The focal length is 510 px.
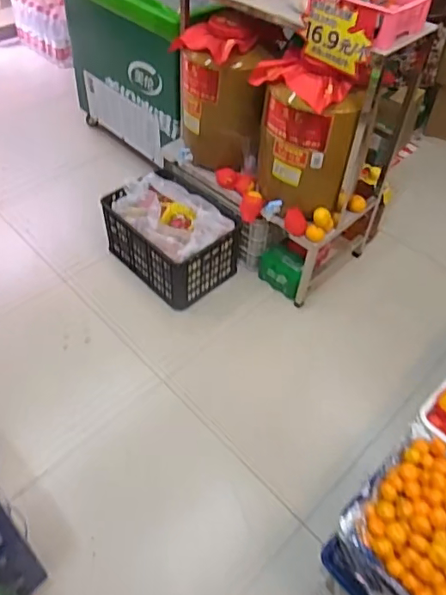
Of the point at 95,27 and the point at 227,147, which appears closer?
the point at 227,147

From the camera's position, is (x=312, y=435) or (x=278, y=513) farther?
(x=312, y=435)

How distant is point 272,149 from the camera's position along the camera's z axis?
160.0 centimetres

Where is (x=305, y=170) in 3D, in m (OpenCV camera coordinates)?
(0.254, -0.393, 1.557)

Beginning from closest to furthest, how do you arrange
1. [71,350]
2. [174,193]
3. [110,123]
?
[71,350]
[174,193]
[110,123]

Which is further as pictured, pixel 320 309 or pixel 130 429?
pixel 320 309

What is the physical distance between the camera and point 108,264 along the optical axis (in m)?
1.989

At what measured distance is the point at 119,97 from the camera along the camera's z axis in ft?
7.232

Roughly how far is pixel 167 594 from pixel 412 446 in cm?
71.0

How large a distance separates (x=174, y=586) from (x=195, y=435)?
14.82 inches

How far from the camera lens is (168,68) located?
6.096 ft

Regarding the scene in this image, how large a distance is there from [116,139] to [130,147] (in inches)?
4.52

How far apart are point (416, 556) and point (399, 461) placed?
0.182 metres

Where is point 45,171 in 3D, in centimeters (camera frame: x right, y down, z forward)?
(-84.2, -60.0, 235.9)

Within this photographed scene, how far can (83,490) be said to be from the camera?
1.476m

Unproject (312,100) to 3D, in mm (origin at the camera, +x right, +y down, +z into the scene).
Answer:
(258, -572, 1440)

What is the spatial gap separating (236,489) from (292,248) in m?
0.844

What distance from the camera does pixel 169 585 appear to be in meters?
1.365

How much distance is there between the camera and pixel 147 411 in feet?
5.312

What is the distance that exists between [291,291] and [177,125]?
2.641 feet

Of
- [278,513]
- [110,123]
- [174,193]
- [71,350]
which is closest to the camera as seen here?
[278,513]

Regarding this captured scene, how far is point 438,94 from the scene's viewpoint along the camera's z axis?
97.19 inches

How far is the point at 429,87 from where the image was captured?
8.002ft
